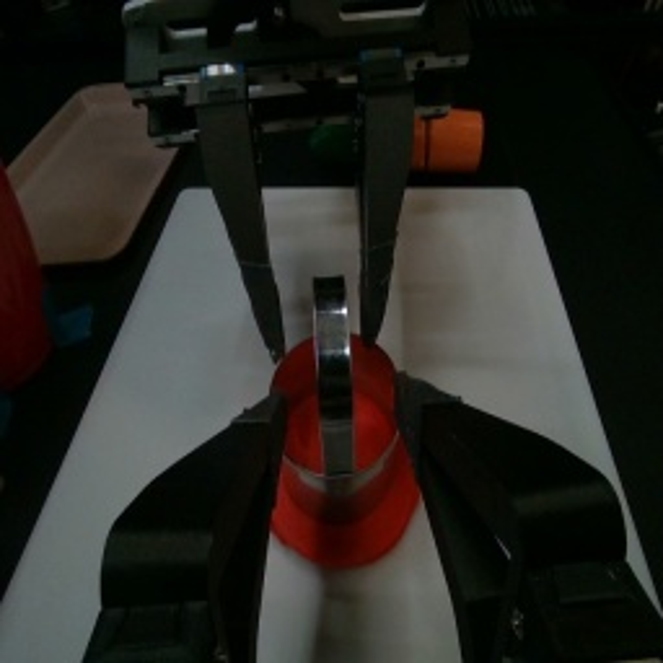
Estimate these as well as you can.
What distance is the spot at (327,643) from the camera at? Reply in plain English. Its depth is about 15.5 cm.
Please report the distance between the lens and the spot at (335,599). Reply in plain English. Roughly 16.3 cm from the viewpoint.
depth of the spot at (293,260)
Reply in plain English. Close to 27.1 cm.
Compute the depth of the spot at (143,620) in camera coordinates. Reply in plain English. Approximately 6.8 cm.
